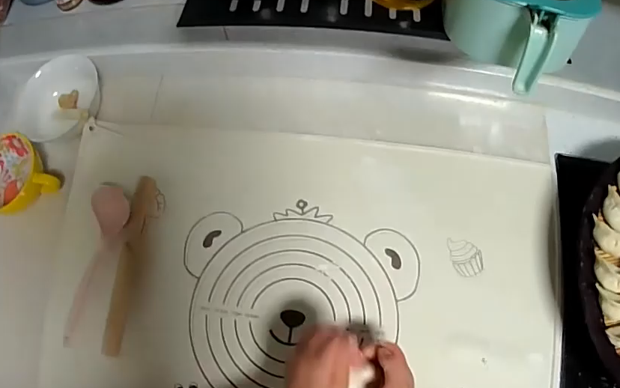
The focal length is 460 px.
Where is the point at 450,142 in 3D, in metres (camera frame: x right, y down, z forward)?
(0.200, -0.076, 0.639)

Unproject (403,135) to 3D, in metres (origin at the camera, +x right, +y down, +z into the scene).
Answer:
(0.132, -0.083, 0.643)

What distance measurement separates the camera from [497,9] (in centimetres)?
33.9

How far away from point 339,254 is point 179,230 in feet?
0.718

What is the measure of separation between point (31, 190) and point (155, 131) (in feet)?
0.714

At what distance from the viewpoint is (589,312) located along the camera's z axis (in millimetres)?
459

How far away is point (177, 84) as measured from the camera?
2.236 feet

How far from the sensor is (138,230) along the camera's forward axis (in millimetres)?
585

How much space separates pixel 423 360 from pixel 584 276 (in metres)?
0.227

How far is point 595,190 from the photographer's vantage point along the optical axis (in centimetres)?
51.1

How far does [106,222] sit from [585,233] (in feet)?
2.076

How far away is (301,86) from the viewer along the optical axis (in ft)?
2.225

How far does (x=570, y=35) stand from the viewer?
37.8 cm

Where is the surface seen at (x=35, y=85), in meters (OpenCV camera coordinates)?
(-0.442, -0.185, 0.638)

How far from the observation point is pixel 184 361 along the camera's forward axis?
550mm

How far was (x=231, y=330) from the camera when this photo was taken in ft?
1.842
